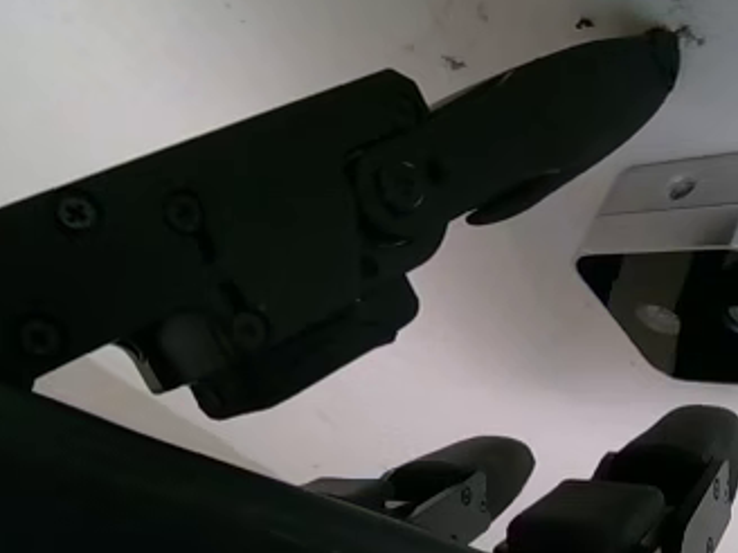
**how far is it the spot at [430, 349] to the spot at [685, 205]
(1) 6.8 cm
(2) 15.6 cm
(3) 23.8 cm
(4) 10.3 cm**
(2)

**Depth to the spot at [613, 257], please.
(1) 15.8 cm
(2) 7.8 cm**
(1)

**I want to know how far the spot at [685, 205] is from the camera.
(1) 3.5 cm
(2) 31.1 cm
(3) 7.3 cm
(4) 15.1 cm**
(4)

